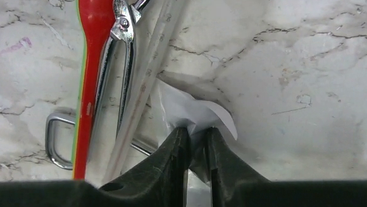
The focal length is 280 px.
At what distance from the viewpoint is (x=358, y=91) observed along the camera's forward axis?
0.120 metres

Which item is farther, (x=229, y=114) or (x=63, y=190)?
(x=229, y=114)

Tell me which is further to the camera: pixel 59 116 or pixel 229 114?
pixel 59 116

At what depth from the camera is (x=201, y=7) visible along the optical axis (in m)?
0.121

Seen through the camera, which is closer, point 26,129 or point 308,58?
point 308,58

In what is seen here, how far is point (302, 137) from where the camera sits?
140 mm

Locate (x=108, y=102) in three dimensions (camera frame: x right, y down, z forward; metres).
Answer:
(-0.042, -0.001, 0.160)

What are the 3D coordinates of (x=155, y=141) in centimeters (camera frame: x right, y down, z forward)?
(-1.6, 2.3, 16.6)

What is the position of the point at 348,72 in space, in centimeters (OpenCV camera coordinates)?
(7.5, -1.4, 11.8)

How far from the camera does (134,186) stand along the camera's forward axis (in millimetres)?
73

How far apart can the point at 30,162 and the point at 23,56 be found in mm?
84

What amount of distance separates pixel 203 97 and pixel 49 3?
89 mm

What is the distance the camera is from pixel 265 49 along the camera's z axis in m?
0.123

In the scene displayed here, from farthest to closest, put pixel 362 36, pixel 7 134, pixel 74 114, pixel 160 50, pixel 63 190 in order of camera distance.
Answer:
pixel 7 134 → pixel 74 114 → pixel 160 50 → pixel 362 36 → pixel 63 190

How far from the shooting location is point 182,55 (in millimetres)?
135

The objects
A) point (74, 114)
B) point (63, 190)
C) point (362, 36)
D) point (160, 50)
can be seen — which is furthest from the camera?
point (74, 114)

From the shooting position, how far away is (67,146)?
0.187 metres

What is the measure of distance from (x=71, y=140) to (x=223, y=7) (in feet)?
0.425

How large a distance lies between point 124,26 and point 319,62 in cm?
9.0

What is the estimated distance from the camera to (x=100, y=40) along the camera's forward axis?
0.132m

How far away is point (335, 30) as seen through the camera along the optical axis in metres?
0.111

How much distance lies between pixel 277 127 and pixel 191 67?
0.179 feet
